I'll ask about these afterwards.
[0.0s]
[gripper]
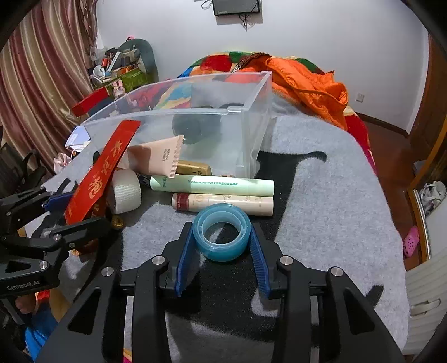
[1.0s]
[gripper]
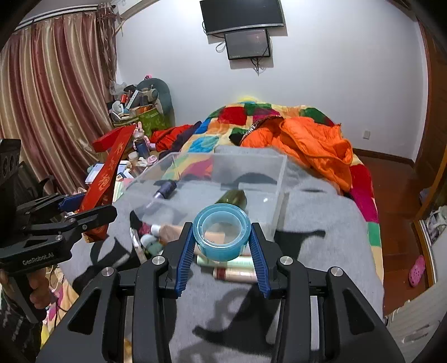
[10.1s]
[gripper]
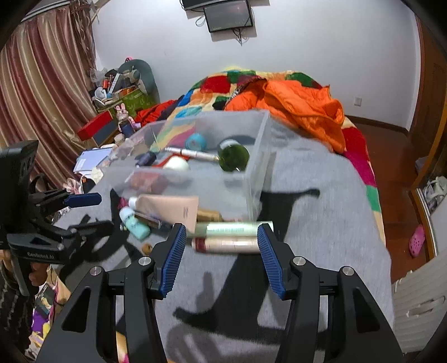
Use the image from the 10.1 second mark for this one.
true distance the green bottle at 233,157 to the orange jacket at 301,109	267 mm
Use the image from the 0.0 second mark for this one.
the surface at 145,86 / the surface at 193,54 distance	1566 mm
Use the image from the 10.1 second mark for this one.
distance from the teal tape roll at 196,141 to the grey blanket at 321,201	237 mm
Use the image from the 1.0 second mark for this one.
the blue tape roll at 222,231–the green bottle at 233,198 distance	157 mm
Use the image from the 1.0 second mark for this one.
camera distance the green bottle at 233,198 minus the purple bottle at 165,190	-79 mm
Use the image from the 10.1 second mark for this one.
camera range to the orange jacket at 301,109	378 mm
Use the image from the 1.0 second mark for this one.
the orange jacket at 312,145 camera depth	424 mm
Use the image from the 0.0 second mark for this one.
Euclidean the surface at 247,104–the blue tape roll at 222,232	98 mm
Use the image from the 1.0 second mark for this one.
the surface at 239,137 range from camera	717 mm
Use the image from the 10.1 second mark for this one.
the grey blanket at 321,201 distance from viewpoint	189 mm
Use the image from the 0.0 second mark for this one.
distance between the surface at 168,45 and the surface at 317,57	1487 mm
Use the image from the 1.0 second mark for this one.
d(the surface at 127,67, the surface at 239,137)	2073 mm
